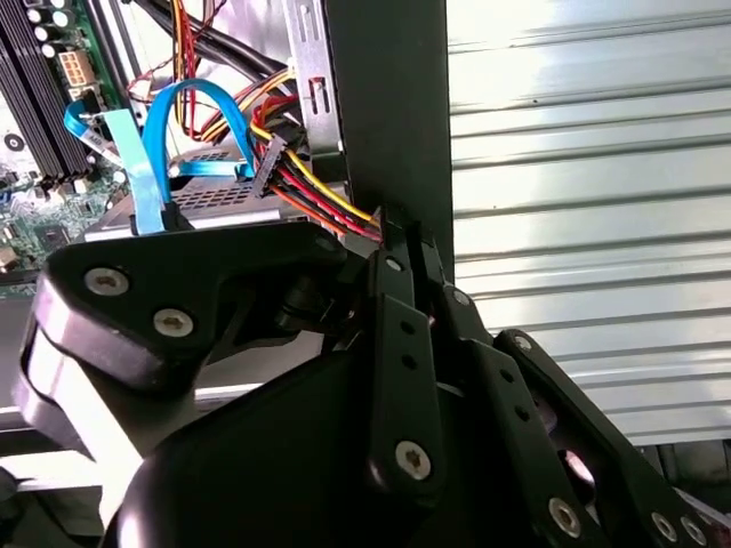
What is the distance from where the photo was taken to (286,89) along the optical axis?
0.234m

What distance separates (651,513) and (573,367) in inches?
15.33

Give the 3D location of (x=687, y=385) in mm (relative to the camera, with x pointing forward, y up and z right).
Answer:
(448, -114, 324)

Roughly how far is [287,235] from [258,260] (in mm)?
14

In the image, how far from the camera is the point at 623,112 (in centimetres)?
31.6

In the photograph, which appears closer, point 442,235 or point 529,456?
point 529,456

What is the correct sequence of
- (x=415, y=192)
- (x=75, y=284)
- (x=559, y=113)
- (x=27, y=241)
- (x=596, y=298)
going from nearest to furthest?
(x=75, y=284), (x=415, y=192), (x=559, y=113), (x=27, y=241), (x=596, y=298)

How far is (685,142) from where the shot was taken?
1.072 feet

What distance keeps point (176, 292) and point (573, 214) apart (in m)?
0.346

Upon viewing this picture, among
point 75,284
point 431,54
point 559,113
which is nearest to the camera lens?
point 75,284

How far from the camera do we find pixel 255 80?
9.28 inches

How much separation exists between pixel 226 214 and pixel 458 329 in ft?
0.408

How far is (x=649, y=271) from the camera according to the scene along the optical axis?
383 mm

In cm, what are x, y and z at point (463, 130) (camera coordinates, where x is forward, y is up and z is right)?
(32.2, 10.1, 7.1)

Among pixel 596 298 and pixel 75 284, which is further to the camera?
pixel 596 298

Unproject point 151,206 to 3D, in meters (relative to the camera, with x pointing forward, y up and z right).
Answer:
(0.131, 0.019, -0.062)

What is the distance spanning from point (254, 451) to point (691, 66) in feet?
1.224

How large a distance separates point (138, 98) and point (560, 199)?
310mm

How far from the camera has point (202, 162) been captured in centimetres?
25.4

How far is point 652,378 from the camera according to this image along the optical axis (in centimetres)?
44.4

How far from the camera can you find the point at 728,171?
1.110 feet

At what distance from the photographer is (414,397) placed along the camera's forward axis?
7.7 centimetres

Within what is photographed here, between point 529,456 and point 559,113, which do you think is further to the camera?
point 559,113
